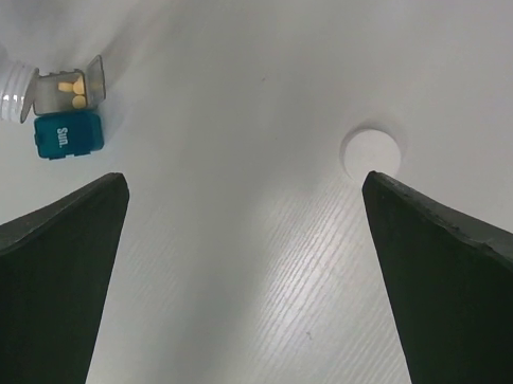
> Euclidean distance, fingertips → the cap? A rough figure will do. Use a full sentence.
The gap between the jaw tips and the cap is about 16cm.
